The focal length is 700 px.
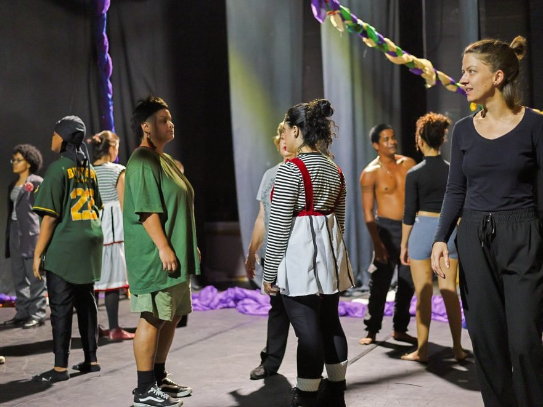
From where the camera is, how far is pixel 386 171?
15.7 feet

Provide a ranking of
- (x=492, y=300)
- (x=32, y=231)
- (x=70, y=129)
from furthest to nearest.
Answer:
(x=32, y=231) → (x=70, y=129) → (x=492, y=300)

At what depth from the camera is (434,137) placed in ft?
13.4

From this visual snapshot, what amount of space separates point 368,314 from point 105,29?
4.42m

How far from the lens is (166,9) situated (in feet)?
25.5

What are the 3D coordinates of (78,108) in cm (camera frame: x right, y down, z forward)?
(-210, -103, 765)

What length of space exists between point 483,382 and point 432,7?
5.17m

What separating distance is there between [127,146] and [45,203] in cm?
411

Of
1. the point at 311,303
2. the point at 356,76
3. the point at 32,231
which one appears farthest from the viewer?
the point at 356,76

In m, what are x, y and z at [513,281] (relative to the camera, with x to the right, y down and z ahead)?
(0.78, 0.25, 2.26)

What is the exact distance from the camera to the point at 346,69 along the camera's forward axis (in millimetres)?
7036

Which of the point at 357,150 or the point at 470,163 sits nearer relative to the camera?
the point at 470,163

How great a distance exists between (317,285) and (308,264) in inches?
3.7

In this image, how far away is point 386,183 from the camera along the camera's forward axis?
4712 millimetres

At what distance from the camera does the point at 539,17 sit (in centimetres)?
678

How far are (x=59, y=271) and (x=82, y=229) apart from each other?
0.26 meters

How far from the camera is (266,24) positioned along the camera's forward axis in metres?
7.25

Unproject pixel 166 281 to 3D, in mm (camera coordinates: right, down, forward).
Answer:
(-467, 349, 3126)

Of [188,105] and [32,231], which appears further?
[188,105]

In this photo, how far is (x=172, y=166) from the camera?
3.28 metres

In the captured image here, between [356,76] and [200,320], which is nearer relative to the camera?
[200,320]

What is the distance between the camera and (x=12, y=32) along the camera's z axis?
6993 mm

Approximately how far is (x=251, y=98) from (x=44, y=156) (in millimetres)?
2255
